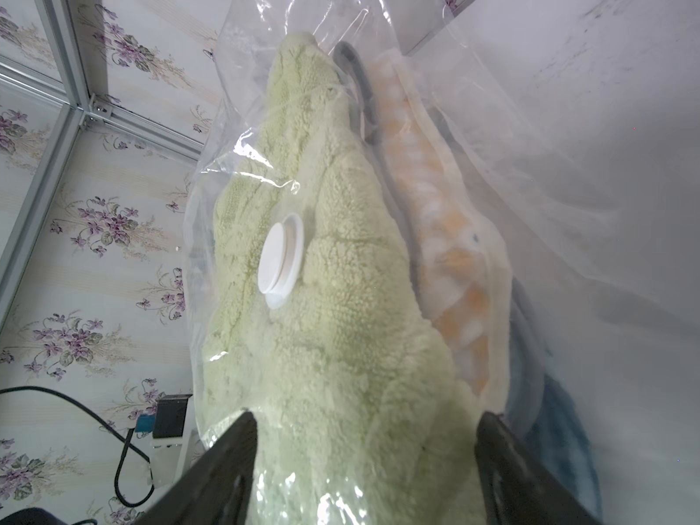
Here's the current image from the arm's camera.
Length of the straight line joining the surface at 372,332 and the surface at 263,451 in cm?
7.3 cm.
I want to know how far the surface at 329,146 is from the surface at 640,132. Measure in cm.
16.9 cm.
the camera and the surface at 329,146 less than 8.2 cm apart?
No.
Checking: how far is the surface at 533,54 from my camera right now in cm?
21.8 cm.
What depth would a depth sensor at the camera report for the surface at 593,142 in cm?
17.1 cm.
